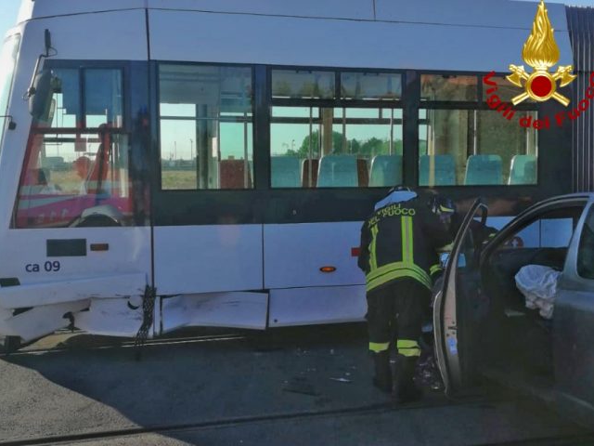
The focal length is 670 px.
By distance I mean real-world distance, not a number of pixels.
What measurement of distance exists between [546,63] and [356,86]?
2150 millimetres

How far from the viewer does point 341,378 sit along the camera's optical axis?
5.81 meters

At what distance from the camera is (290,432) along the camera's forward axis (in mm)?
4648

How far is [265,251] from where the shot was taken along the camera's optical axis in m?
6.43

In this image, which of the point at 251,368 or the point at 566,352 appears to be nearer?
the point at 566,352

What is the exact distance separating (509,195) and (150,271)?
3.80 metres

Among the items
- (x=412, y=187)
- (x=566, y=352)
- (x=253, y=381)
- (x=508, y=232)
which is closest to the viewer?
(x=566, y=352)

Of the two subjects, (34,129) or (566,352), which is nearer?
(566,352)

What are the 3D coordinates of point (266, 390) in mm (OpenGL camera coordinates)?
(-250, -1387, -5531)

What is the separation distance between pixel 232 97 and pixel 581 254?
360 centimetres

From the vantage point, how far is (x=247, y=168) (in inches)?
254

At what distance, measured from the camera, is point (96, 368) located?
20.2 ft

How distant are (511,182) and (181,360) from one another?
3.90 metres

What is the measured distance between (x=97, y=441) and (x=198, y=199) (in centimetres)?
248

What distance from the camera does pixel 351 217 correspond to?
6680 millimetres

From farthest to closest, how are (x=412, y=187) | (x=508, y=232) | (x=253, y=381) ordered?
1. (x=412, y=187)
2. (x=253, y=381)
3. (x=508, y=232)

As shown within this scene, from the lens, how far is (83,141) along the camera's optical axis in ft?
19.9

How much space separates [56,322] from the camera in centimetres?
618

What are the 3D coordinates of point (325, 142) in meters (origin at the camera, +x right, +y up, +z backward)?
(0.28, 0.80, -6.64)

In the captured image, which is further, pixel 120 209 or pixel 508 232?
pixel 120 209

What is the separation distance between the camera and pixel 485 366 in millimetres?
4787

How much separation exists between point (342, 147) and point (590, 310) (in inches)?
133

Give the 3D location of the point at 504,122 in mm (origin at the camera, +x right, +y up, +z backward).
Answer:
(2205, 1071, -7105)
